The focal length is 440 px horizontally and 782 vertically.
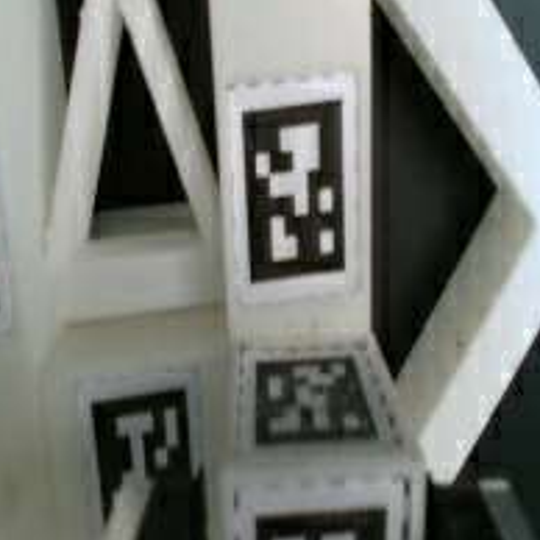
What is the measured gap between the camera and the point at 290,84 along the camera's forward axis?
0.116 metres

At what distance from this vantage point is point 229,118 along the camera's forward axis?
0.117 metres

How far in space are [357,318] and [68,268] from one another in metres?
0.091

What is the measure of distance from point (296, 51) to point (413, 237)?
100mm

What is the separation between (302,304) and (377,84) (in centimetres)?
8.3

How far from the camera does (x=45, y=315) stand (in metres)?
0.140

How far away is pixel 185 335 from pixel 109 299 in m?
0.027

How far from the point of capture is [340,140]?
118mm

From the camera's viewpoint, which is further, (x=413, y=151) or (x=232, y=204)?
(x=413, y=151)

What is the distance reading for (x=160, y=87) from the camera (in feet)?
0.459

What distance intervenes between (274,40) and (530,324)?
12.4 centimetres

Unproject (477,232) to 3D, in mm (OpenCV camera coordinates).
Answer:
(92, -9, 193)

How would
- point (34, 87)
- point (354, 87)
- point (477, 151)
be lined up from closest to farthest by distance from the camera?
point (354, 87) → point (34, 87) → point (477, 151)

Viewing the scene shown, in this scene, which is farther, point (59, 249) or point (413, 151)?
point (413, 151)

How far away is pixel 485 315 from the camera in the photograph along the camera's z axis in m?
0.171

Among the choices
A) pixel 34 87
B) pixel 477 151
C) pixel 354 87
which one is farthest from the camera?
pixel 477 151

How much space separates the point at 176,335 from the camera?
0.135 metres

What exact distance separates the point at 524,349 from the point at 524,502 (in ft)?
0.258

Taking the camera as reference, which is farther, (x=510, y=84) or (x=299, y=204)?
(x=510, y=84)

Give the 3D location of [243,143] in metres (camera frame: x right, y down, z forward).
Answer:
(-0.007, -0.019, 0.118)

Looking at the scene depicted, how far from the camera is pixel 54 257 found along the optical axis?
0.461 feet

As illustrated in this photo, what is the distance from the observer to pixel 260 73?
0.116 m

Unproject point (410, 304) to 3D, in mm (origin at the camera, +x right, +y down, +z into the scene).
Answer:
(64, 9, 199)
